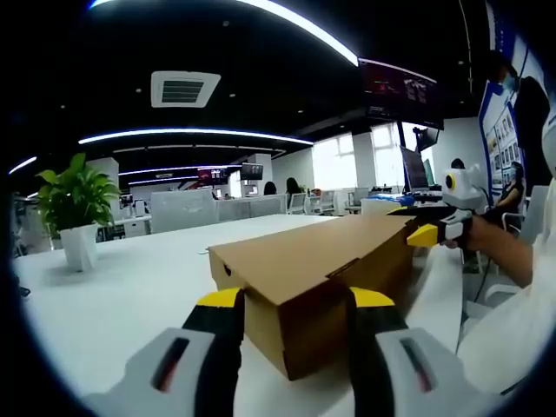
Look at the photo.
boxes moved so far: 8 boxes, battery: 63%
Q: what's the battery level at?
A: 63%
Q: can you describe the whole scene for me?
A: a gripper with yellow-tipped fingers is at a brown cardboard box on a white table, and another yellow-tipped gripper is at the box's far end on the right. a leafy green plant in a white pot stands on the left. behind it is an open office with a dark ceiling, strip lights, screens, chairs and a few people.
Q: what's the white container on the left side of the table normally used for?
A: it's a pot used for holding and growing a plant.
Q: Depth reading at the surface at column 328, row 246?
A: 174mm
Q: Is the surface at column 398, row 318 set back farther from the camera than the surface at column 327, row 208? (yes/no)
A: No
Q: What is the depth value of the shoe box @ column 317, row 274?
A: 118mm
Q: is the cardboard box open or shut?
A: the cardboard box looks shut.
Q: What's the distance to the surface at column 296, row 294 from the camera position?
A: 95mm
